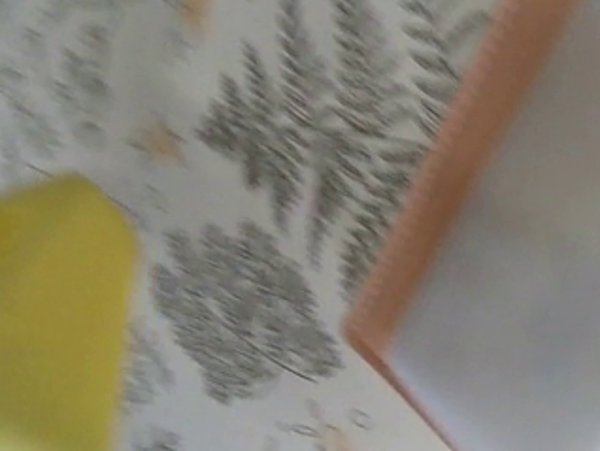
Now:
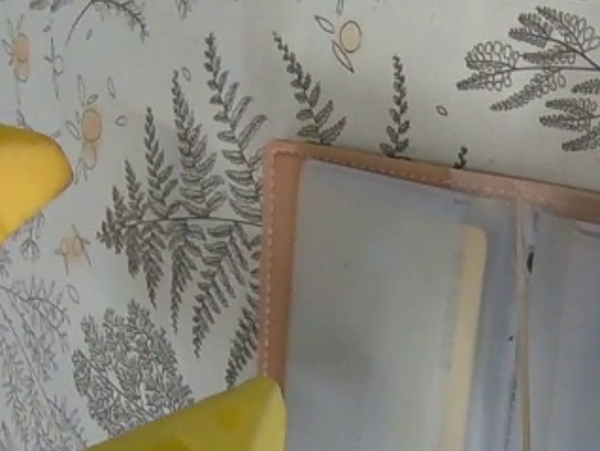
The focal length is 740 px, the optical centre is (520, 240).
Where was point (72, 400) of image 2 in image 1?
[150, 321]
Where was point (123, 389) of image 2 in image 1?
[228, 321]
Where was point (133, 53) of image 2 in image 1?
out of view
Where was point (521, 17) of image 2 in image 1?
out of view
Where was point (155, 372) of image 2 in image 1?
[279, 310]
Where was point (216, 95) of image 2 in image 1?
out of view
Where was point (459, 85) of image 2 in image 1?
out of view
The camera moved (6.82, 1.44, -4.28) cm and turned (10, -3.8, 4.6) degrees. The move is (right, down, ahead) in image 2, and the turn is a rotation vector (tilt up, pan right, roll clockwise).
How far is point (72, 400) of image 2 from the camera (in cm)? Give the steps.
Match in image 1: (150, 321)
Lens distortion: too large to triangulate
Depth ≈ 26.6 cm
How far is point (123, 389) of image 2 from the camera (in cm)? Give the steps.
Match in image 1: (228, 321)
Lens distortion: small
Corrected for the turn = (228, 321) rotated by (-10, 3.8, -4.6) degrees = (286, 474)
Parallax in x = 286 - 123 = 163 px
Pixels from centre = 286 - 520 = -234 px
Depth = (focal length · move right - pixels from centre · move ahead) / parallax = (740 · 6.82 - (-234) · (-4.28)) / 163 = (5046.8 - 1001.52) / 163 = 4045.28 / 163 = 24.8 cm
